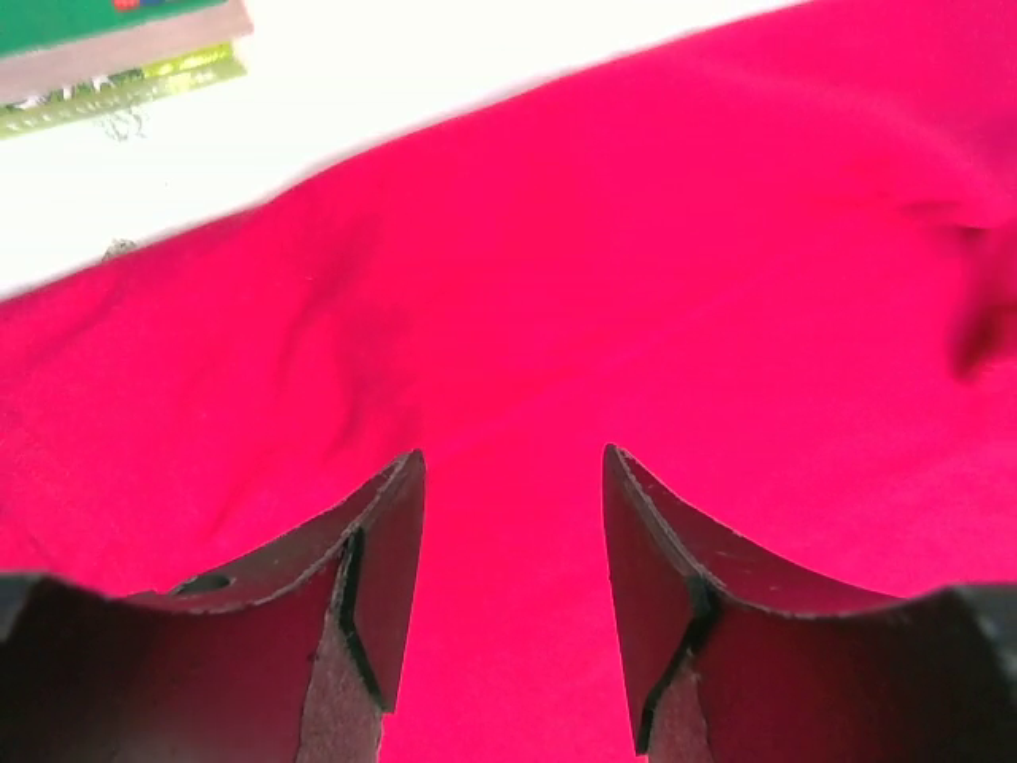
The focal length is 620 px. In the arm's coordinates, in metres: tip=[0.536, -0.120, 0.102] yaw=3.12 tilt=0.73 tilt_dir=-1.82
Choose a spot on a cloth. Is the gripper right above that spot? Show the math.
Cloth: at (719, 253)
Where the gripper would land: (466, 395)
Gap right in the image ≈ 0.100 m
Gap up in the image ≈ 0.052 m
Image right, in the arm's axes = (cos(yaw), sin(yaw)) = (cos(3.12), sin(3.12)) = (-1.000, 0.022)
Image up, in the arm's axes = (-sin(yaw), cos(yaw)) = (-0.022, -1.000)
Move = gap right · image right + gap up · image up = 0.100 · (-1.000, 0.022) + 0.052 · (-0.022, -1.000) = (-0.101, -0.050) m
Goal = tip + move = (0.536, -0.120) + (-0.101, -0.050) = (0.435, -0.170) m
Length of the move = √((-0.101)² + (-0.050)²) = 0.113 m
Lined up (within 0.02 m)? 0.113 ≥ 0.02, so no
